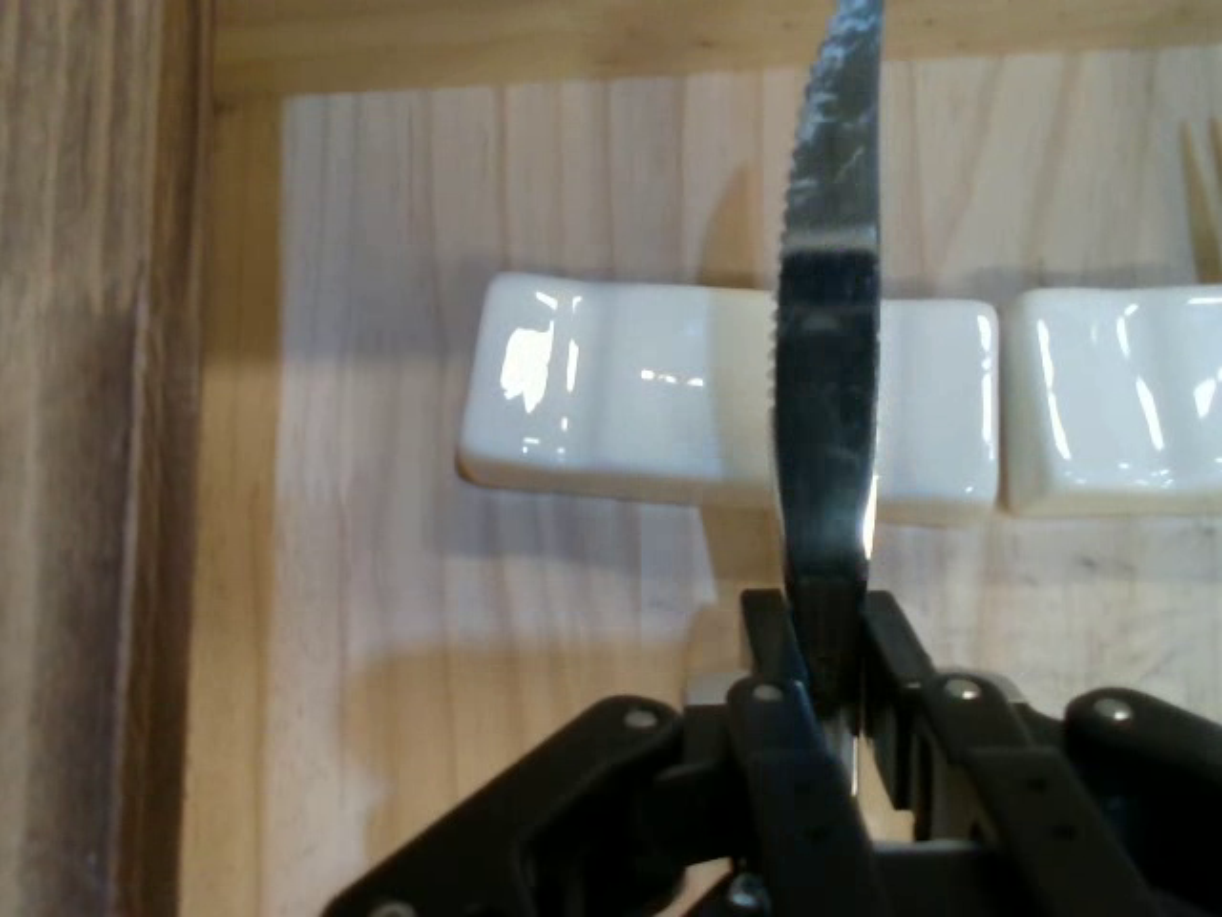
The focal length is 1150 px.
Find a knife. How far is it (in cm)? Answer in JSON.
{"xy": [825, 396], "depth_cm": 16.3}
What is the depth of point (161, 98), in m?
0.15
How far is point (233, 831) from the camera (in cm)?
24.1
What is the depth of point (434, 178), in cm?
26.2
